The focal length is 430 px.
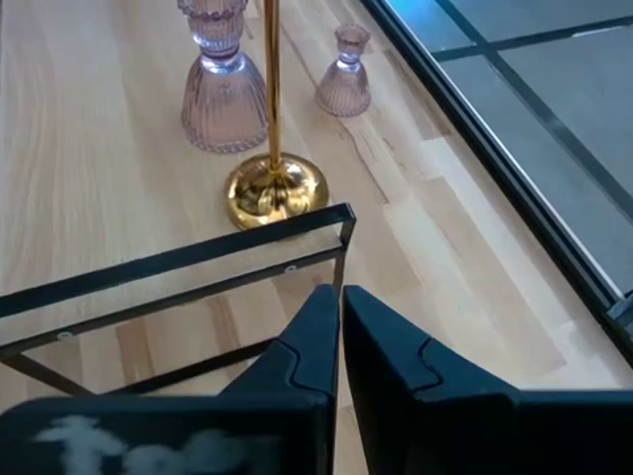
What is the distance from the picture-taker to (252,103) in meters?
0.283

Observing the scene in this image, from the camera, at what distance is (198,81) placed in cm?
27.1

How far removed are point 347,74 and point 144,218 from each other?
0.332 m

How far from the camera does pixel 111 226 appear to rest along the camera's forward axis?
0.257 meters

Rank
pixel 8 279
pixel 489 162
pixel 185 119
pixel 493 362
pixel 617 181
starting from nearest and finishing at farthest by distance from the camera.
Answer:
1. pixel 8 279
2. pixel 185 119
3. pixel 493 362
4. pixel 489 162
5. pixel 617 181

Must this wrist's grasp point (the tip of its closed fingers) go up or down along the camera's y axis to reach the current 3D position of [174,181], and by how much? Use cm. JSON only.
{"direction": "up", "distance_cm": 5.5}

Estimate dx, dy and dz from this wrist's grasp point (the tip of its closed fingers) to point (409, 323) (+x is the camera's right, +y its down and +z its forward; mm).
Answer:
(10, -2, -27)

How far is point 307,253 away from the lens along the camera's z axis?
25.2 cm

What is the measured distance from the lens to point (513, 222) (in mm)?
458

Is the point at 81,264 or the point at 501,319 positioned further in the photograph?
the point at 501,319

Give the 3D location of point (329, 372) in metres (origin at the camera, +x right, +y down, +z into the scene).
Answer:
(0.002, 0.020, 0.064)

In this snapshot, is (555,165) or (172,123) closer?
(172,123)

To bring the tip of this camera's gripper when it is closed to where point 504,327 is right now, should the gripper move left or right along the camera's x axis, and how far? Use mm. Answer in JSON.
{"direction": "right", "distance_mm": 164}

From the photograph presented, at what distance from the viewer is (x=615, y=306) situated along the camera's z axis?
38.5cm

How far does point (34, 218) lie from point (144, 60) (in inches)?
6.22

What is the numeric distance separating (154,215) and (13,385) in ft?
0.710

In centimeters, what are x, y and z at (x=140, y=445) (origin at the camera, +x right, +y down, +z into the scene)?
(-1.4, 1.6, 3.3)

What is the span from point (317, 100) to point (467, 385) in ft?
1.695

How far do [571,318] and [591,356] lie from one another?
0.120 ft

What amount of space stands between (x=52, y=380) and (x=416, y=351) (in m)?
0.285

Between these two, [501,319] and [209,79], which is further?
[501,319]

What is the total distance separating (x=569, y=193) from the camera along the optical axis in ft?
5.416

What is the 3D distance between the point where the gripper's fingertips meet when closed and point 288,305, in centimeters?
29.0

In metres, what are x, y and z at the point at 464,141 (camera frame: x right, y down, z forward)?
(0.178, -0.115, 0.516)

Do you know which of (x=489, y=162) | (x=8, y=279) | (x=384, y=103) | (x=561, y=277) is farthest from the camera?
(x=384, y=103)

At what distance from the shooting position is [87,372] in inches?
13.85

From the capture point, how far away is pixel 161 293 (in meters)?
0.235
